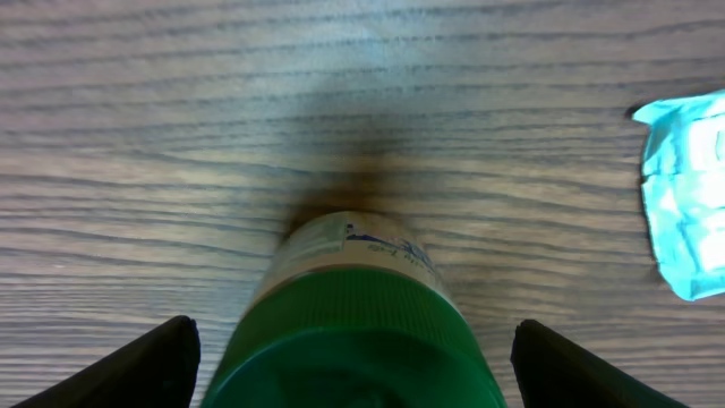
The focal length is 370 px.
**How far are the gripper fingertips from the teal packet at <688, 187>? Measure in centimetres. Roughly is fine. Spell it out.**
thirteen centimetres

